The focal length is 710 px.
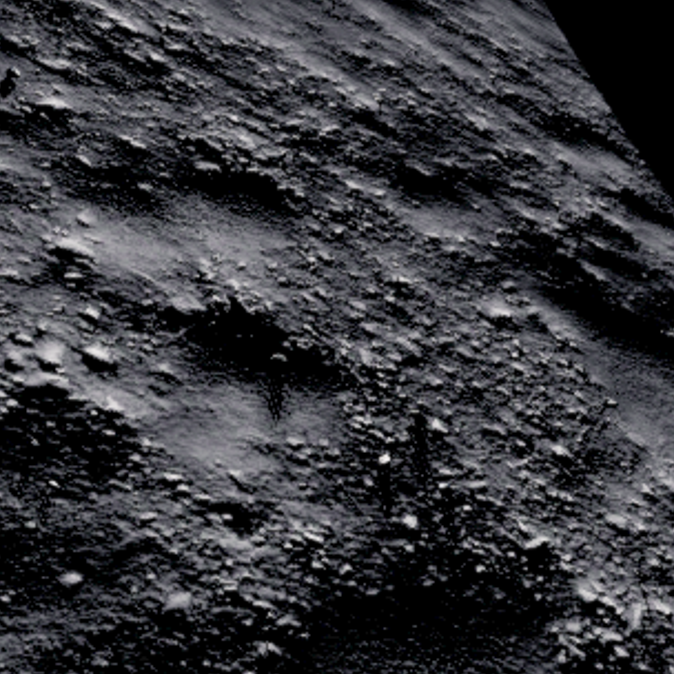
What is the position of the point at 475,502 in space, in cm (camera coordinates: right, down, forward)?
(53, 63, 265)

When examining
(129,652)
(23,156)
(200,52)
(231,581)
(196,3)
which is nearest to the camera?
(129,652)

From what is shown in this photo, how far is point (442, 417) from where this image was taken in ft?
9.53

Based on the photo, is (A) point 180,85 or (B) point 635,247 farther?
(B) point 635,247

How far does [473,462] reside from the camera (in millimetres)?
2799

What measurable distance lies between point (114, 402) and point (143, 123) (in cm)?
173

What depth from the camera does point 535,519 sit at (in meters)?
2.72

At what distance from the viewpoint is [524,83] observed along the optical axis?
21.4ft

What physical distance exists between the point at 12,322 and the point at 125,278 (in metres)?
0.48

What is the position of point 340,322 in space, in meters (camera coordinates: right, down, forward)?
(0.02, -0.06, 3.06)

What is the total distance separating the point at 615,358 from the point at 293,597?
248 cm

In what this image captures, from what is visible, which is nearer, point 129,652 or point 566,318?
point 129,652

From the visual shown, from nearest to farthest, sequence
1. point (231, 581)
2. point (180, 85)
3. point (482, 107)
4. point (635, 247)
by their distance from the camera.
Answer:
point (231, 581), point (180, 85), point (635, 247), point (482, 107)

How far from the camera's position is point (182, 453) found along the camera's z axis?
89.5 inches

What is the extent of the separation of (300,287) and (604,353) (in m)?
1.78

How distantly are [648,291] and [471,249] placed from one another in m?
1.42

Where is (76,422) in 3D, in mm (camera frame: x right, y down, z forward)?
(-797, 266, 2196)

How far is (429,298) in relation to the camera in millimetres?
3473

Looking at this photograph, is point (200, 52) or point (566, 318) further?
point (200, 52)

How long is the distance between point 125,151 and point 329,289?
1.12m

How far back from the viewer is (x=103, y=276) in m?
2.67

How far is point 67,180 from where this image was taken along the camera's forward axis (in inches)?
117

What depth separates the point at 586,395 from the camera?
346 centimetres
